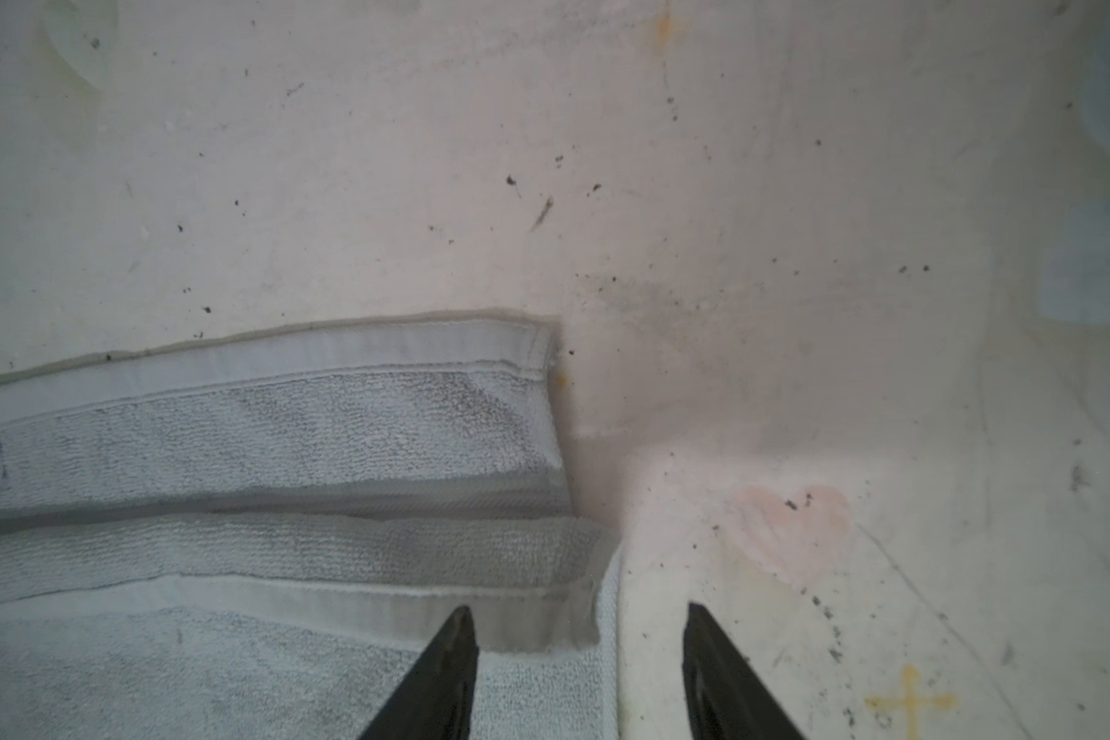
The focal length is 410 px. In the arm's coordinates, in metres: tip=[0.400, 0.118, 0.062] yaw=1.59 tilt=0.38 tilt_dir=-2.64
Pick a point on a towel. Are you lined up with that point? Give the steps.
Towel: at (206, 607)
Where the gripper would land: (601, 529)
Error right in the picture ≈ -0.151 m
Error up in the picture ≈ -0.035 m
Picture right, in the arm's axes = (cos(yaw), sin(yaw)) = (cos(1.59), sin(1.59)) = (-0.019, 1.000)
Picture up, in the arm's axes = (-sin(yaw), cos(yaw)) = (-1.000, -0.019)
Move = error right × picture right + error up × picture up = -0.151 × (-0.019, 1.000) + (-0.035) × (-1.000, -0.019) = (0.038, -0.150) m
Target = tip + move = (0.400, 0.118) + (0.038, -0.150) = (0.438, -0.032) m
Length of the move = √(0.038² + (-0.150)²) = 0.155 m
Lined up (within 0.02 m)? 0.155 ≥ 0.02, so no
